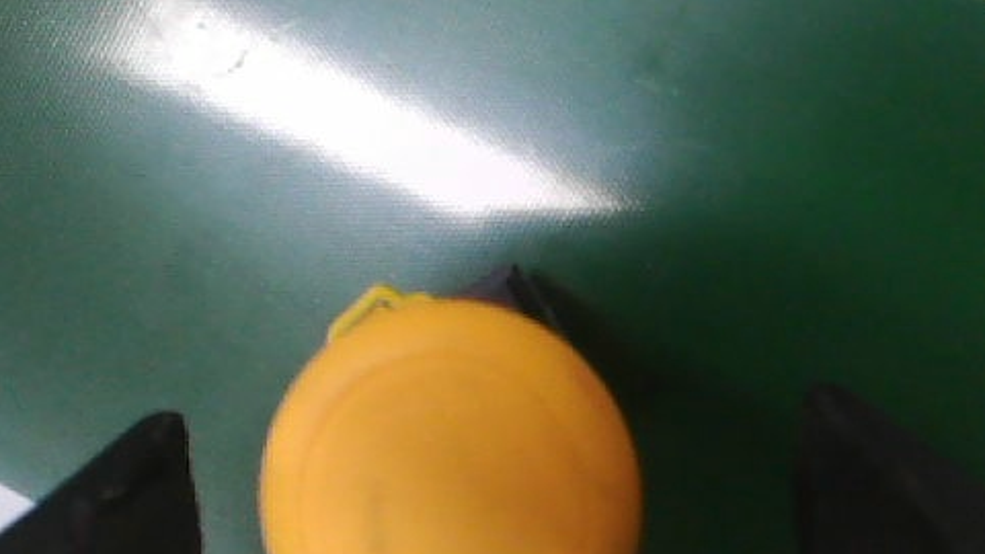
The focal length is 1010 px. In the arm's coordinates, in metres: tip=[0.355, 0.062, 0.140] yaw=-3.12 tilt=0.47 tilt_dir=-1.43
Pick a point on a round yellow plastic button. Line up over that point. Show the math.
Round yellow plastic button: pixel (452, 499)
Where the gripper would land: (510, 481)
Error right in the image ≈ -0.004 m
Error up in the image ≈ 0.002 m
Image right, in the arm's axes = (cos(yaw), sin(yaw)) = (cos(-3.12), sin(-3.12)) = (-1.000, -0.022)
Image up, in the arm's axes = (-sin(yaw), cos(yaw)) = (0.022, -1.000)
Move = error right * image right + error up * image up = -0.004 * (-1.000, -0.022) + 0.002 * (0.022, -1.000) = (0.004, -0.002) m
Goal = tip + move = (0.355, 0.062) + (0.004, -0.002) = (0.359, 0.060) m
Length of the move = sqrt(0.004^2 + (-0.002)^2) = 0.004 m
Lined up before moving (within 0.02 m)? 0.004 < 0.02, so yes
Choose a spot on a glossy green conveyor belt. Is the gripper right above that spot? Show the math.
Glossy green conveyor belt: pixel (187, 3)
Where the gripper would land: (510, 481)
Error right in the image ≈ -0.057 m
Error up in the image ≈ 0.075 m
Image right, in the arm's axes = (cos(yaw), sin(yaw)) = (cos(-3.12), sin(-3.12)) = (-1.000, -0.022)
Image up, in the arm's axes = (-sin(yaw), cos(yaw)) = (0.022, -1.000)
Move = error right * image right + error up * image up = -0.057 * (-1.000, -0.022) + 0.075 * (0.022, -1.000) = (0.059, -0.074) m
Goal = tip + move = (0.355, 0.062) + (0.059, -0.074) = (0.414, -0.012) m
Length of the move = sqrt(0.059^2 + (-0.074)^2) = 0.095 m
Lined up (within 0.02 m)? 0.095 >= 0.02, so no
